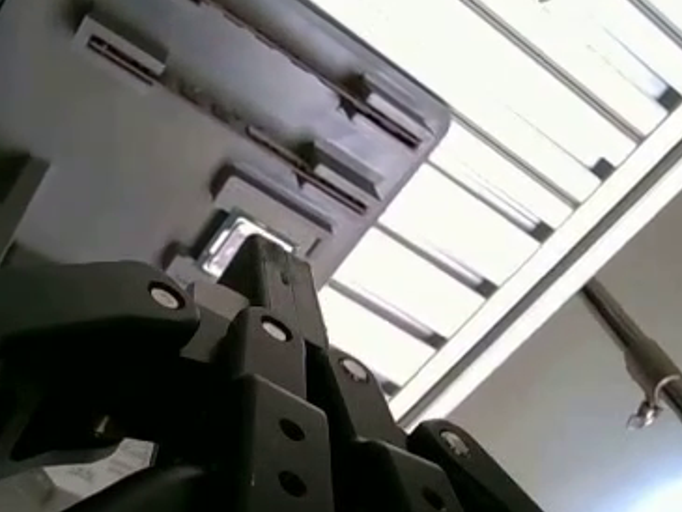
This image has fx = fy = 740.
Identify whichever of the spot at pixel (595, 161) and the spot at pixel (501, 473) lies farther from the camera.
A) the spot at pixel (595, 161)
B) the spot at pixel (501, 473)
A) the spot at pixel (595, 161)
